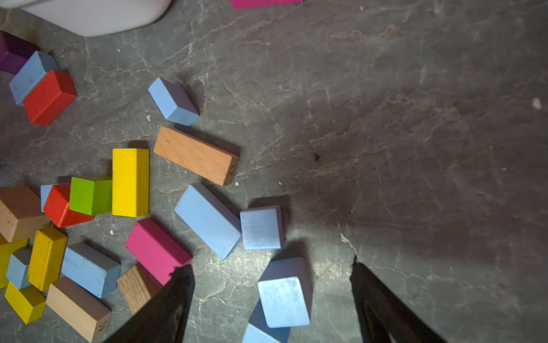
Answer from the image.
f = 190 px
The estimated depth of the spot at pixel (x=395, y=48) from the camera is 0.136 metres.
The estimated depth of the spot at pixel (x=214, y=109) from the camera is 0.173 metres.
The estimated depth of the spot at pixel (x=248, y=314) from the camera is 0.166 metres.
The estimated depth of the spot at pixel (x=269, y=184) from the camera is 0.160 metres.
The estimated depth of the spot at pixel (x=74, y=85) from the camera is 0.220 metres.
The estimated depth of the spot at pixel (x=228, y=165) from the camera is 0.154 metres.
As far as I can tell, the spot at pixel (x=291, y=199) is 0.156 metres from the camera.
Going straight from the spot at pixel (x=269, y=184) to the spot at pixel (x=248, y=314) covers 0.107 metres.
